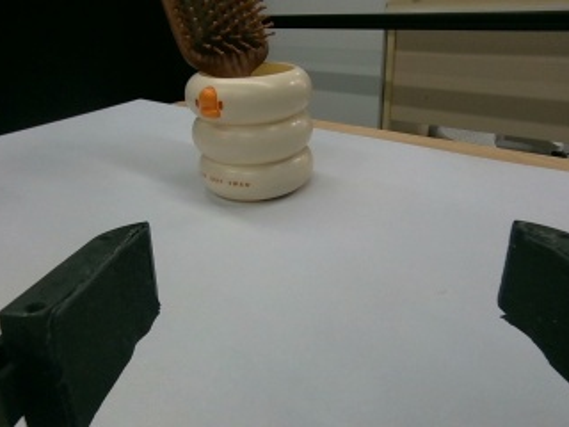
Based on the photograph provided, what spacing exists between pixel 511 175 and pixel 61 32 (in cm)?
93.5

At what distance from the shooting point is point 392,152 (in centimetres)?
41.2

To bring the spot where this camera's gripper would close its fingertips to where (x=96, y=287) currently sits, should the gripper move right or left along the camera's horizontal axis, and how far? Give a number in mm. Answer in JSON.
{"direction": "left", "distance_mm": 45}

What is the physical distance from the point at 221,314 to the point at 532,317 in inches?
6.32

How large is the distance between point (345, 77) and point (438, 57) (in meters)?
0.353

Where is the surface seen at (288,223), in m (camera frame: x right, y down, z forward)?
(0.004, 0.007, 0.295)

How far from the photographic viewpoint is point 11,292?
0.782 ft

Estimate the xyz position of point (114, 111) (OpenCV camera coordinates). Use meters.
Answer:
(-0.273, -0.165, 0.627)

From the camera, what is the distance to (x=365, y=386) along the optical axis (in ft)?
0.554

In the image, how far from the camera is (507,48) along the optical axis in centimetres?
118.5

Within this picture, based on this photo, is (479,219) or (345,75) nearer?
(479,219)

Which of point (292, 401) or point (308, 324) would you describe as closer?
point (292, 401)

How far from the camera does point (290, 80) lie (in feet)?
0.963

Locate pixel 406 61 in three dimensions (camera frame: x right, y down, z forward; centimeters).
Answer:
(44.4, -55.4, 139.0)

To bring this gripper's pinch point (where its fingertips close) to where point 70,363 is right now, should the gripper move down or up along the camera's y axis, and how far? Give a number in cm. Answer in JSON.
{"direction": "down", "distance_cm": 1.7}

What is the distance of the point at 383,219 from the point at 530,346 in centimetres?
13.3

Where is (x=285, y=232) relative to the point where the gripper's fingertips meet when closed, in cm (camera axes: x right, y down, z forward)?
(-1.1, 0.7, 17.1)

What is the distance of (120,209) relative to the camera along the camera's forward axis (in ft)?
1.075

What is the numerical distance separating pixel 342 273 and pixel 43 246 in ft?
0.708

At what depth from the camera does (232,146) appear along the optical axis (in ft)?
0.976

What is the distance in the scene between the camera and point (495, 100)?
128.1 centimetres

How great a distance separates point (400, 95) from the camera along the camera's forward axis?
146.4 cm

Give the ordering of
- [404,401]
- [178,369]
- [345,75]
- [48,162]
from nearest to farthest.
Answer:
[404,401], [178,369], [48,162], [345,75]

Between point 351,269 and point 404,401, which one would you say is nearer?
point 404,401

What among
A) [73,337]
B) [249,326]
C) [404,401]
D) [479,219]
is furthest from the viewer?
[479,219]

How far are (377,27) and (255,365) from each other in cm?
114.3

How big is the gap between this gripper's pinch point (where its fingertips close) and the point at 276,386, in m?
0.094
